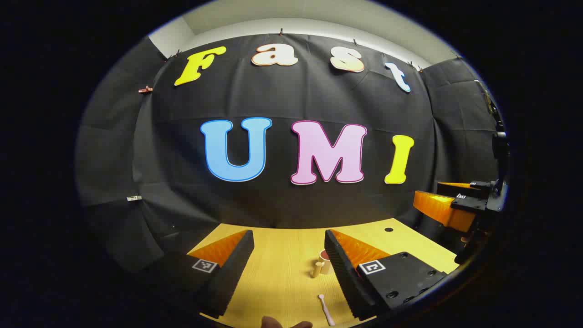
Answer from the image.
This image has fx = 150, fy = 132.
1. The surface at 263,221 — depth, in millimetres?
694 mm.
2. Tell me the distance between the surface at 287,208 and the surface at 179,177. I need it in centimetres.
58.2 cm.
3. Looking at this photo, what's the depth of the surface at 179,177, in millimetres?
581 mm.
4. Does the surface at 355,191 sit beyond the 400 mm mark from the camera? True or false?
True.
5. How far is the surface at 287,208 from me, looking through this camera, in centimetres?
68.9 cm.
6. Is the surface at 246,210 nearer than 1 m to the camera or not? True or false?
True.
